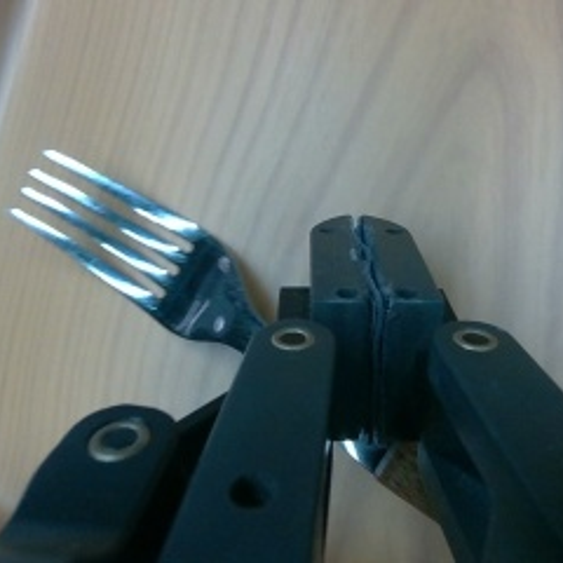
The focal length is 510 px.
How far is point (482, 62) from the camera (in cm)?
10.9
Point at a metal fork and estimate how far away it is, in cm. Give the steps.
Pixel: (202, 308)
Opposite edges: (115, 290), (172, 213)
Span in the image = sqrt((172 - 115)**2 + (290 - 213)**2) = 96 px
Actual span ~ 2.4 cm
Distance from the camera = focal length * actual span / span in the image = 510 * 2.4 / 96 = 12.8 cm
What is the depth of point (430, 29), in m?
0.11
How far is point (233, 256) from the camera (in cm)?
11.9
